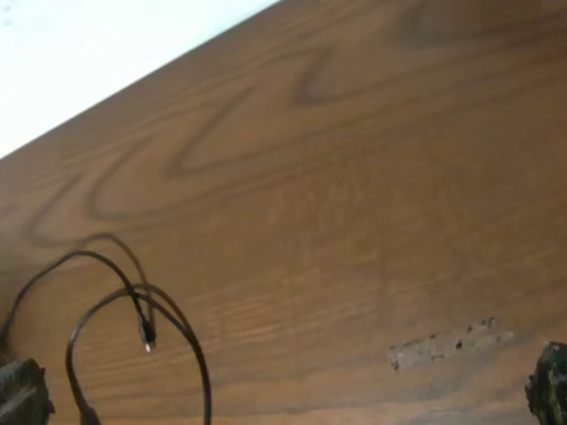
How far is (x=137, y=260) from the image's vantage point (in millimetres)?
454

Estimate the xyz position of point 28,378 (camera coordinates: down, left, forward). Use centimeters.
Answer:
(3.1, 4.7, 8.9)

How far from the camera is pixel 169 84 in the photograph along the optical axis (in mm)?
472

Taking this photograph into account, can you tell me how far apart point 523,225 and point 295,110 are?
0.632 ft

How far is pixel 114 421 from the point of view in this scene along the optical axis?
0.43m

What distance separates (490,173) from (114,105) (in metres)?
0.36

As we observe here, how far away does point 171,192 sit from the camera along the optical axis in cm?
44.8

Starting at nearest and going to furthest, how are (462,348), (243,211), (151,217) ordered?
(462,348) < (243,211) < (151,217)

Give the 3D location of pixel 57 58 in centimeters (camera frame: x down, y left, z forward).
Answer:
(-13.7, 20.1, 43.6)

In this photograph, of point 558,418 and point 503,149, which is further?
point 503,149

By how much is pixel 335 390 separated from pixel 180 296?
0.512 feet

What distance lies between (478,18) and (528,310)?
20.4 centimetres

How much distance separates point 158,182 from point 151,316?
122 mm

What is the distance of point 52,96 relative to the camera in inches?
19.14

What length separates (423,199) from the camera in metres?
0.35

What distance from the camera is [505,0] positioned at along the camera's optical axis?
347mm

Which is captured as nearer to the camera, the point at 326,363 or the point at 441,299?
the point at 441,299

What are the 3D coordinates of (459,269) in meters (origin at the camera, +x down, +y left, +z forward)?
(0.038, -0.118, 0.331)

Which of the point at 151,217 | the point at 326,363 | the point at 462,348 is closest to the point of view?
the point at 462,348

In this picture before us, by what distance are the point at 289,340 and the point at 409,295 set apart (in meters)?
0.10

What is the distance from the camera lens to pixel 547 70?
32.7cm

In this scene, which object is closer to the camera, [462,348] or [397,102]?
[462,348]

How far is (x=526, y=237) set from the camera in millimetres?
316
